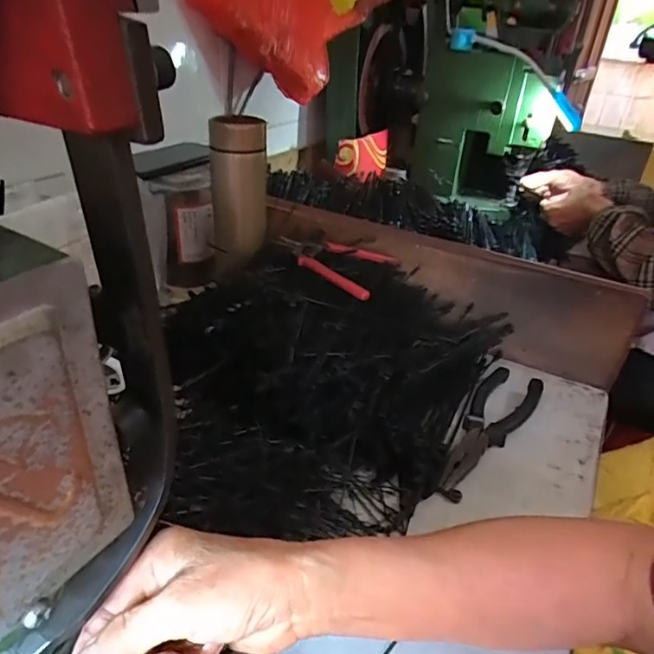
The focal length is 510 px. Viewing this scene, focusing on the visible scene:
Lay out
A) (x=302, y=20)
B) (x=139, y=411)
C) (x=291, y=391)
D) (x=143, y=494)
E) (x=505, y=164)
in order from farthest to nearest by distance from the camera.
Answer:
1. (x=505, y=164)
2. (x=302, y=20)
3. (x=291, y=391)
4. (x=143, y=494)
5. (x=139, y=411)

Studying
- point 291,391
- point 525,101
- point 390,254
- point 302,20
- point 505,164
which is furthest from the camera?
point 505,164

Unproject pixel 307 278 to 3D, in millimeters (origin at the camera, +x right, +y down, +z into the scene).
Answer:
(-21, -52, 546)

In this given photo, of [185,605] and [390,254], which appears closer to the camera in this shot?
[185,605]

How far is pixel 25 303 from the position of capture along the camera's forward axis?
14.1cm

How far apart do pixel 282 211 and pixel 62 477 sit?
51.2 centimetres

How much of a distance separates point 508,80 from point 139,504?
85.8 cm

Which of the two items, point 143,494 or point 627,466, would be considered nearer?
point 143,494

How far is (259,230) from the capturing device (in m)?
0.61

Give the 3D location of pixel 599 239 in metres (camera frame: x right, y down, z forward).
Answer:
(0.427, -0.138, 0.803)

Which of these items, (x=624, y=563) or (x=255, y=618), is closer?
(x=255, y=618)

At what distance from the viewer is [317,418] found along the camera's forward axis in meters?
0.41

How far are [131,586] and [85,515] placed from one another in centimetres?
10.0

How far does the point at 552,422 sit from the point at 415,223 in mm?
423

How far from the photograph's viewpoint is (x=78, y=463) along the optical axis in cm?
16.9

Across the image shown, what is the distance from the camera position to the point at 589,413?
1.691 feet

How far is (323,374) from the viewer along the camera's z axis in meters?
0.43

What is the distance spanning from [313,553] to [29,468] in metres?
0.15

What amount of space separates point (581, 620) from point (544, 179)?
0.87 m

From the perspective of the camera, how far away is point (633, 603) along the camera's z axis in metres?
0.28

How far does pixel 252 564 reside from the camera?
24.4cm

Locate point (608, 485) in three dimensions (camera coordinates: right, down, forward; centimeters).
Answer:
(37.4, 21.1, 68.0)

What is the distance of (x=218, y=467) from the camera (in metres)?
0.38
